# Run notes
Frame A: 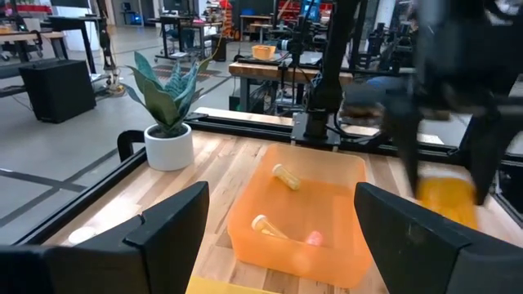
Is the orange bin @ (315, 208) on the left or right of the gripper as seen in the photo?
right

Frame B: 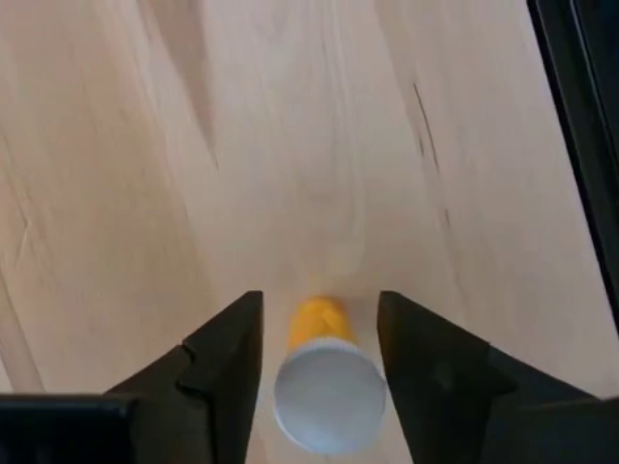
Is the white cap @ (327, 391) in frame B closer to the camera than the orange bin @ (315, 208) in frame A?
yes

